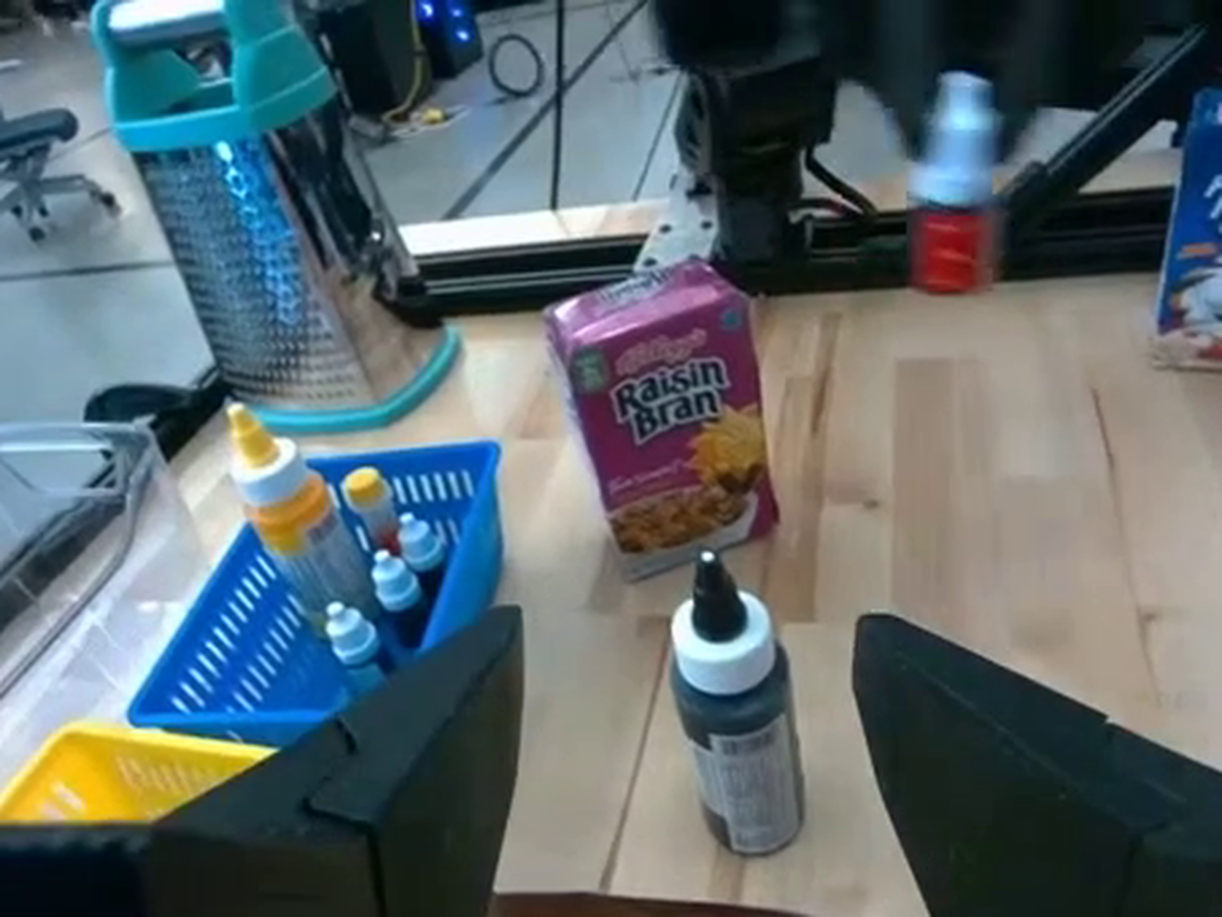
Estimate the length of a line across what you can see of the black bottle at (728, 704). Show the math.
True size ≈ 3.3 cm
Edge pixels: (678, 716), (791, 690)
Apparent size = √((791 - 678)² + (716 - 690)²) = 116 px
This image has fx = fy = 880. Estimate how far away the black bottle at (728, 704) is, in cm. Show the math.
Distance from the camera = focal length · true size / apparent size = 880 · 3.3 / 116 = 25.0 cm
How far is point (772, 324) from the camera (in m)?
0.540
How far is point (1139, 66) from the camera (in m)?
0.448
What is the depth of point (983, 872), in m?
0.077
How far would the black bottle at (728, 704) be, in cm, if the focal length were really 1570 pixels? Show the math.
Distance from the camera = focal length · true size / apparent size = 1570 · 3.3 / 116 = 44.7 cm
